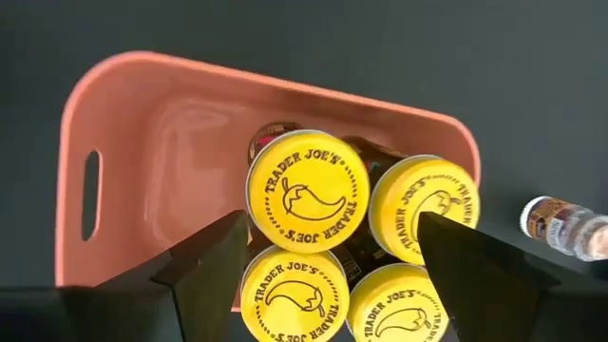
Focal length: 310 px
**Estimate the camera's range to the bright yellow lid at (307,180). (Unit: inches) Round it.**
5 inches

**What's the actual width across the bright yellow lid at (307,180), in inches? Round it.**
2 inches

**If you measured from the camera, would the coral plastic tray or the yellow-lidded jar at (425,184) be closer?**
The yellow-lidded jar

